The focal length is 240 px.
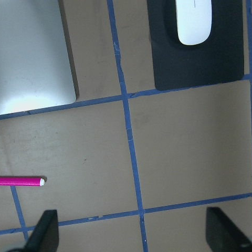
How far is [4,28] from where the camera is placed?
0.406 meters

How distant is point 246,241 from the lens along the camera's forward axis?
0.374ft

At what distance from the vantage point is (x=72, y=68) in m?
0.433

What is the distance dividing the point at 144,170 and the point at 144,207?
3.22 inches

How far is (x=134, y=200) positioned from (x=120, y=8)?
36.4cm

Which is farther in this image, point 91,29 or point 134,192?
point 134,192

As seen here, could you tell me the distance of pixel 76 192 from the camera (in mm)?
488

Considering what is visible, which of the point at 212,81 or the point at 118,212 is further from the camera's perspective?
the point at 118,212

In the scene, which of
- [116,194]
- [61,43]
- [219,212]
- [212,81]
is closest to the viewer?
[219,212]

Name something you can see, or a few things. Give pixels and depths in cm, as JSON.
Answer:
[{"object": "mouse", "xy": [193, 23], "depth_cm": 41.5}]

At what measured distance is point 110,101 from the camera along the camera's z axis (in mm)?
453

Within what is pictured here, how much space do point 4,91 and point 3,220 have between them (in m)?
0.269

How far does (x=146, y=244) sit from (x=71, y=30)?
455 mm

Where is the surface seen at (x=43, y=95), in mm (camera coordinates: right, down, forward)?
(-149, -55, 435)

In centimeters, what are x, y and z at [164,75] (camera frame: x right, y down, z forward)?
(6.9, -9.1, 44.9)

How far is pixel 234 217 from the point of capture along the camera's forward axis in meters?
0.523

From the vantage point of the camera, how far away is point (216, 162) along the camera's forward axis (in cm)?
49.3

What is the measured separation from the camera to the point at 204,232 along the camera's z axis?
52.6 cm
